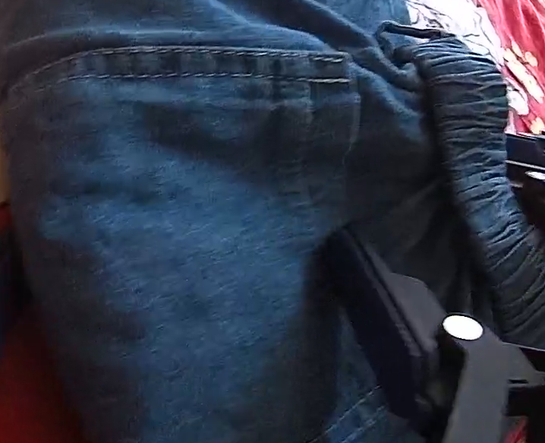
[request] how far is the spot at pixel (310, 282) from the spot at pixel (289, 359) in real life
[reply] 0.02 m
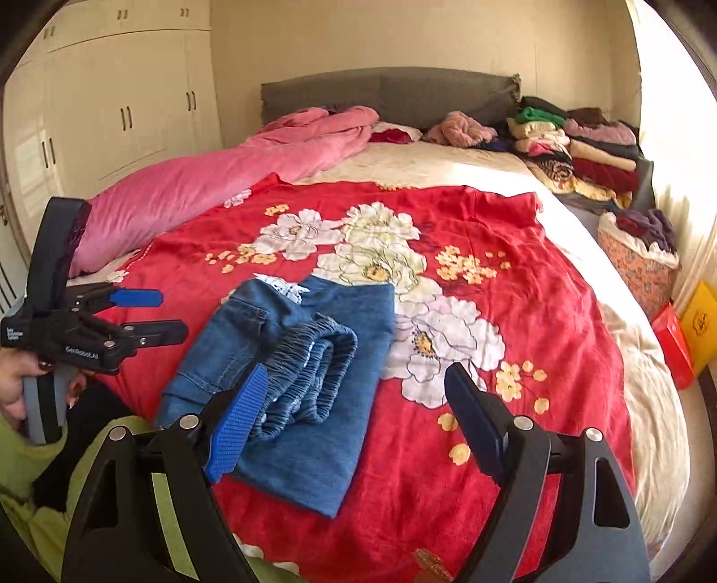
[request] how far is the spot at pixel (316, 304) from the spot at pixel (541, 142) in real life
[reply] 1.66 m
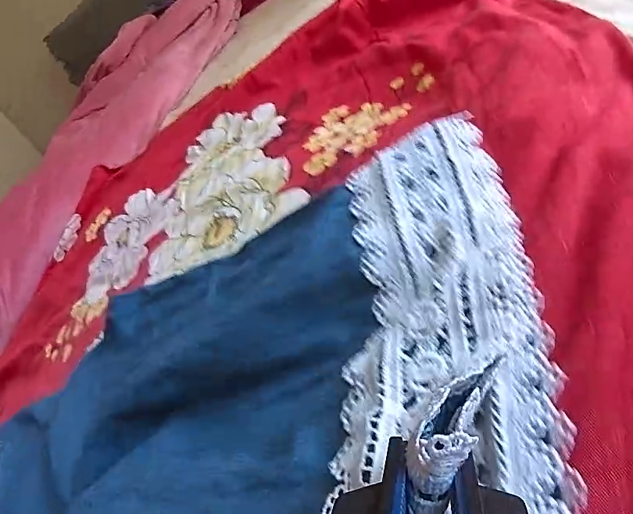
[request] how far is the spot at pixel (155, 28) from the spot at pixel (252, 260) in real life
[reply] 1.47 m
